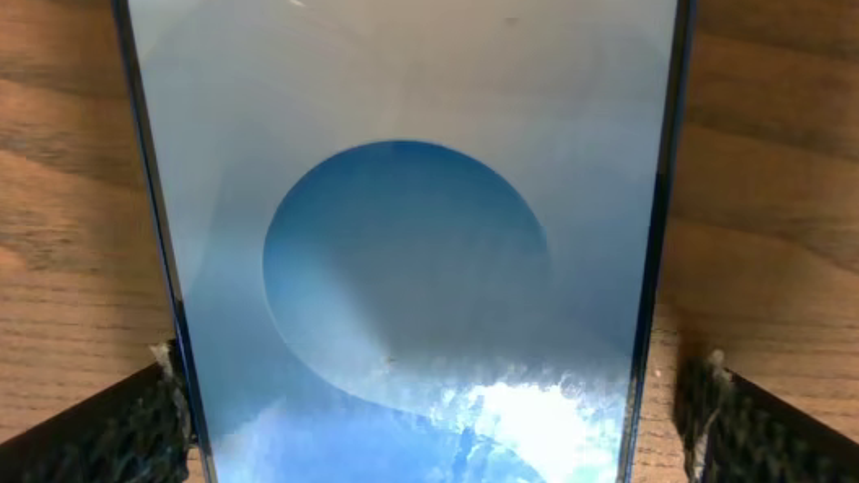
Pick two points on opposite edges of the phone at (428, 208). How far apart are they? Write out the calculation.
True size ≈ 8.1 cm
Edges: (153, 208), (666, 208)
Size in the image = 666 - 153 = 513 px
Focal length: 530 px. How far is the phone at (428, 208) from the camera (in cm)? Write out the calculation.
Distance = focal length * true size / size in the image = 530 * 8.1 / 513 = 8.4 cm
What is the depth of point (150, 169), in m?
0.08
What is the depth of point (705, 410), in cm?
9.2
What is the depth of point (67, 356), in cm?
9.6
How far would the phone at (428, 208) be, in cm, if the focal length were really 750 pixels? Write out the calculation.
Distance = focal length * true size / size in the image = 750 * 8.1 / 513 = 11.8 cm
